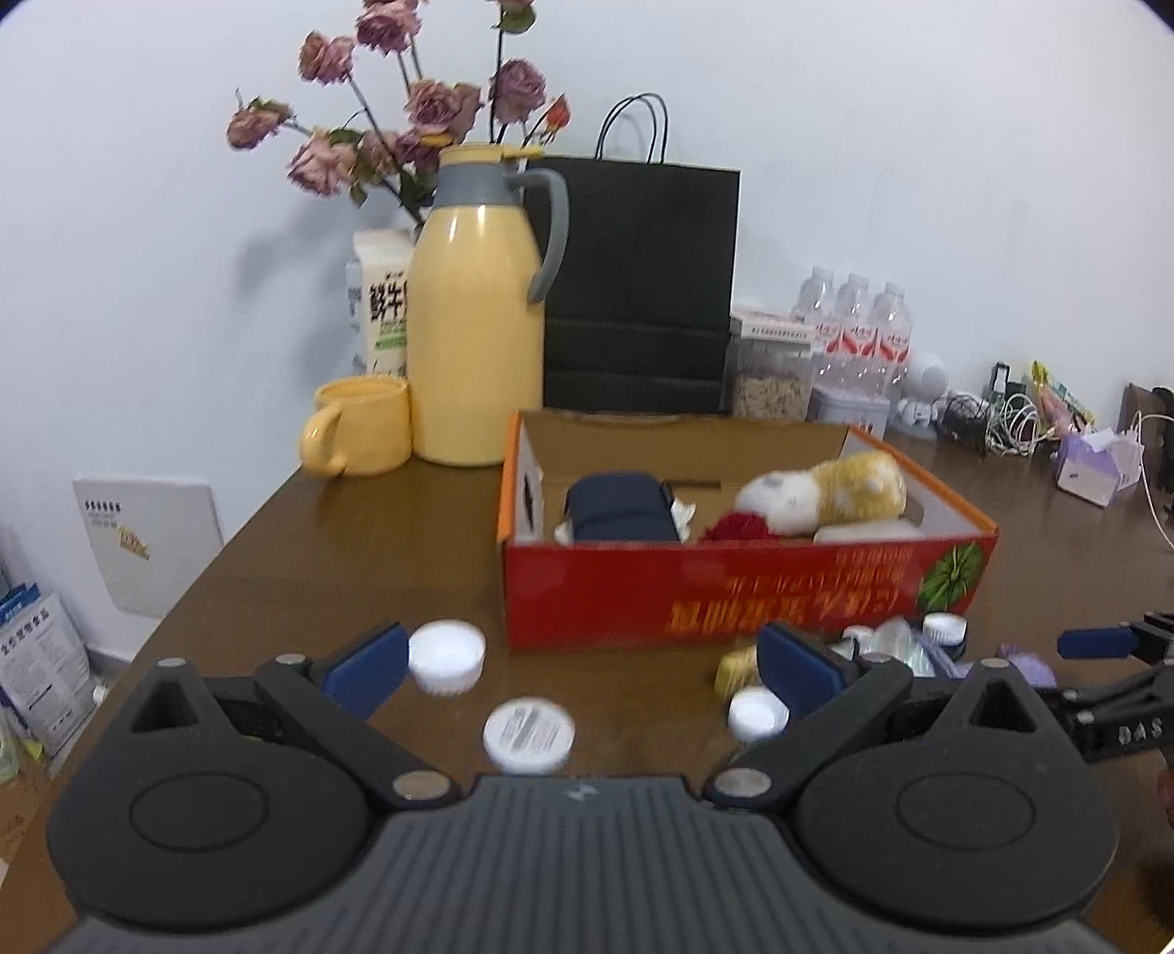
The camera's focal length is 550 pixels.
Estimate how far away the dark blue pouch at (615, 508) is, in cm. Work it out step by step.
Physical size ≈ 7.8 cm
Opposite edges: (565, 508), (673, 508)
Size in the image = 673 - 565 = 108 px
Distance from the camera = focal length · physical size / size in the image = 550 · 7.8 / 108 = 39.7 cm
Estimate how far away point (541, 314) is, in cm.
51.4
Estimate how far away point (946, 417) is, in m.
0.748
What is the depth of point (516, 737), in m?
0.228
